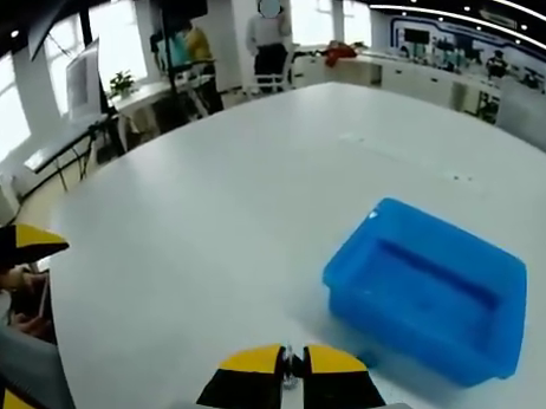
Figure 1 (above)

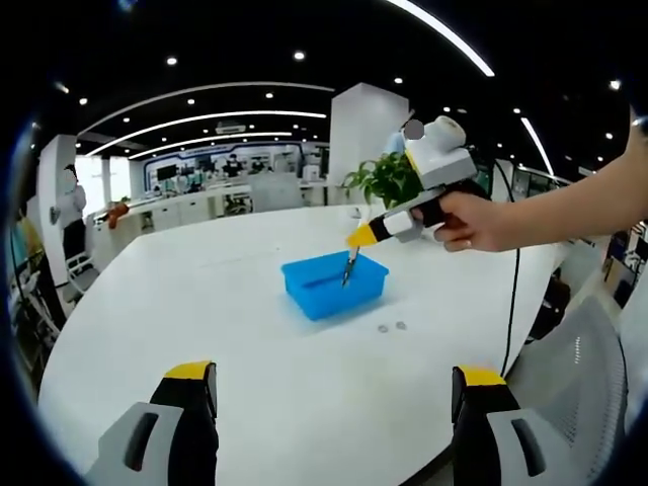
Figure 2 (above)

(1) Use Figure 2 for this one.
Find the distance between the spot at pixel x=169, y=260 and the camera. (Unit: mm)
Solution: 510mm
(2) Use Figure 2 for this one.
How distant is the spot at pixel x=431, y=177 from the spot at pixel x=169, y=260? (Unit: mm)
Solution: 691mm
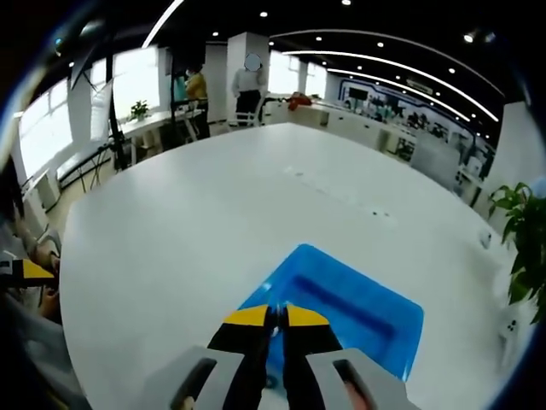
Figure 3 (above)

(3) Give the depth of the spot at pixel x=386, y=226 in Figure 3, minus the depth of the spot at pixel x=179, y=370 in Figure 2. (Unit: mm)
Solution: 238mm
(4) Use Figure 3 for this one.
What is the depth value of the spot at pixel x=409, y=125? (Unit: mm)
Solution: 3338mm
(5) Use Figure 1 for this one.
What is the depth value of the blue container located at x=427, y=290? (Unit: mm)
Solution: 194mm
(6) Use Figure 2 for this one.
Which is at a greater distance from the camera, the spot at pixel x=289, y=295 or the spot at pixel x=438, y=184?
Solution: The spot at pixel x=289, y=295
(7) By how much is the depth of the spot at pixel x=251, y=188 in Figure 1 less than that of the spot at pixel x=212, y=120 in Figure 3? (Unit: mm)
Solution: 3462mm
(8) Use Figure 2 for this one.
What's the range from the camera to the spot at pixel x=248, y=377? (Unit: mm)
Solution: 223mm
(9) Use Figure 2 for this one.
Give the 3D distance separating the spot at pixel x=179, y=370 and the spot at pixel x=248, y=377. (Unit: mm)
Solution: 178mm
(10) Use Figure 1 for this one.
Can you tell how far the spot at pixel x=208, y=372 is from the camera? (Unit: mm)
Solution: 163mm
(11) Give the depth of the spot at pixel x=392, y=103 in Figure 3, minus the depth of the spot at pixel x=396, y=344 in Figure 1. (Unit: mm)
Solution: 3201mm
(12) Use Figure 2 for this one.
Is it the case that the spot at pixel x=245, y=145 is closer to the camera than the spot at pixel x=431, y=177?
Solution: No
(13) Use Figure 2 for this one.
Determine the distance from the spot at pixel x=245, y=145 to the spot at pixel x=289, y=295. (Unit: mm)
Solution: 5349mm
